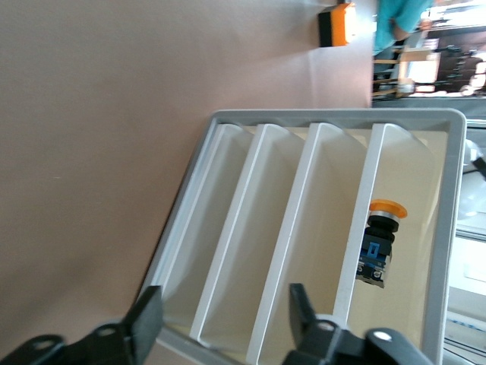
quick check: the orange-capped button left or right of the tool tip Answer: right
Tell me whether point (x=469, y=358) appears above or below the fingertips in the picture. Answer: below
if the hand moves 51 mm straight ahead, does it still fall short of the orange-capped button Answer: yes
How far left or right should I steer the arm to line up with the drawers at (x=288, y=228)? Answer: 53 mm right
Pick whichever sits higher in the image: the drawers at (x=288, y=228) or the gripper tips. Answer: the drawers at (x=288, y=228)
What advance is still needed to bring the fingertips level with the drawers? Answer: 129 mm
